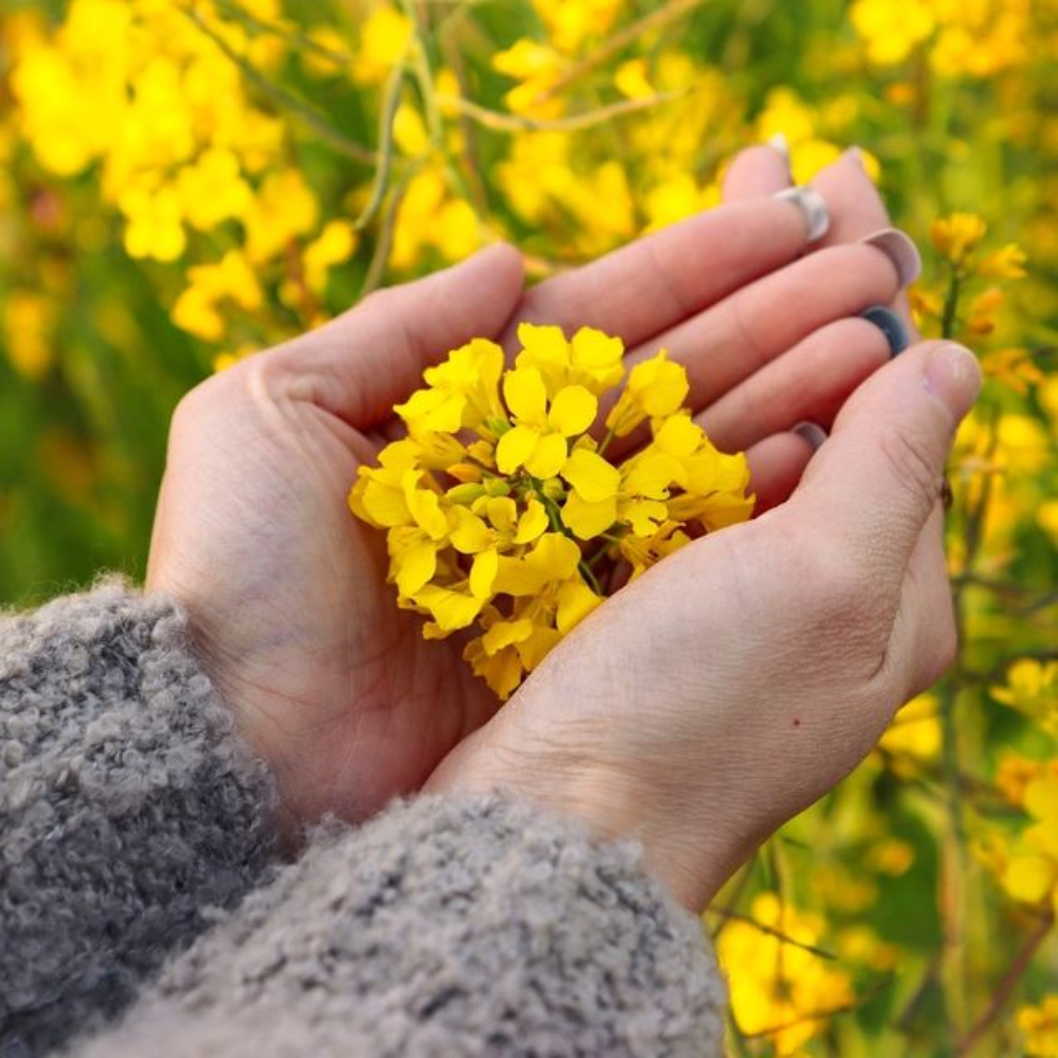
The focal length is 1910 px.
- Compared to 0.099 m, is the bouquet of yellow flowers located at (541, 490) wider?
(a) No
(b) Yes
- a
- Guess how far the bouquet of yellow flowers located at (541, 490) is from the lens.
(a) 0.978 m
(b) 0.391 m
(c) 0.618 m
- b
